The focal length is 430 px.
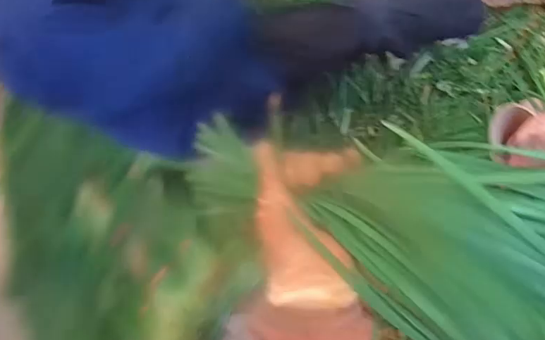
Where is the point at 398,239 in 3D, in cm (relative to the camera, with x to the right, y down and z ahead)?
(8.4, 4.7, 27.9)

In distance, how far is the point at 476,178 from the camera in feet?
0.934

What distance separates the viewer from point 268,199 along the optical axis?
0.308 m

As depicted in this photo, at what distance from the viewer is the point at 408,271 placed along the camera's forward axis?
273 millimetres

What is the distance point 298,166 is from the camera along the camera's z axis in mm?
310

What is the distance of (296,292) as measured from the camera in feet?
0.919

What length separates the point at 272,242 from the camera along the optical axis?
0.298 metres

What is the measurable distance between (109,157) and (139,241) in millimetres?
248

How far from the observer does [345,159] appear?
0.307 meters

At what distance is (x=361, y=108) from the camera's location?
81.8cm

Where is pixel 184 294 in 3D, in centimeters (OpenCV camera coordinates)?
(-19.4, 24.2, 87.2)

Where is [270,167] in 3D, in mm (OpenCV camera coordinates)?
(-2, -2, 316)

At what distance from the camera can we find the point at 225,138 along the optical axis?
35.7 centimetres
